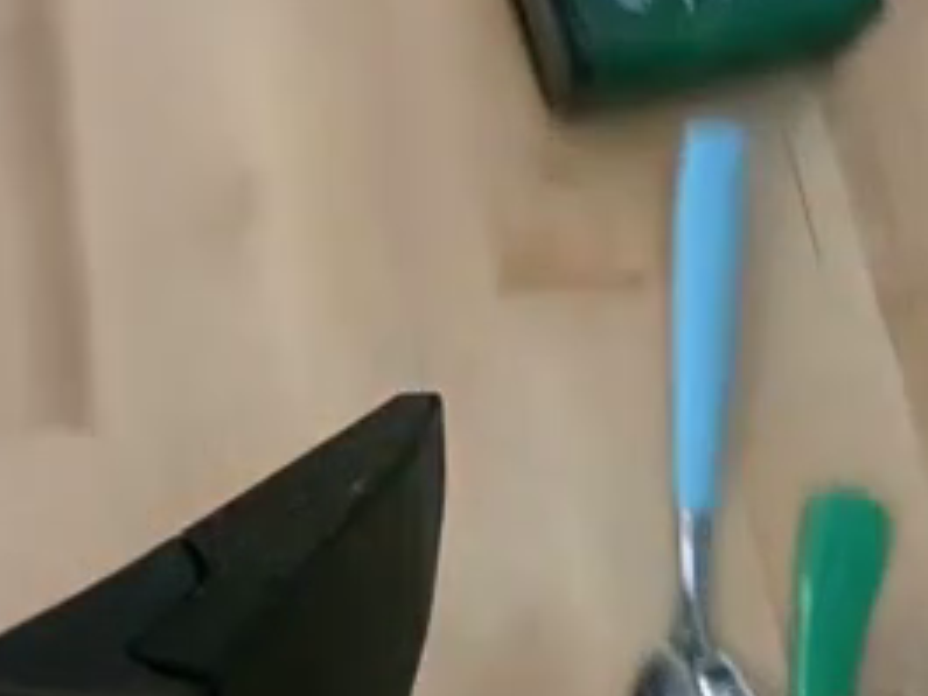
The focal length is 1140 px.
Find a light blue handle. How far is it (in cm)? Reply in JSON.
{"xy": [709, 194], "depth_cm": 26.3}
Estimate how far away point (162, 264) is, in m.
0.24
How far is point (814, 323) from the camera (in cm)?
27.1
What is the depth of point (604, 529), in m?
0.24
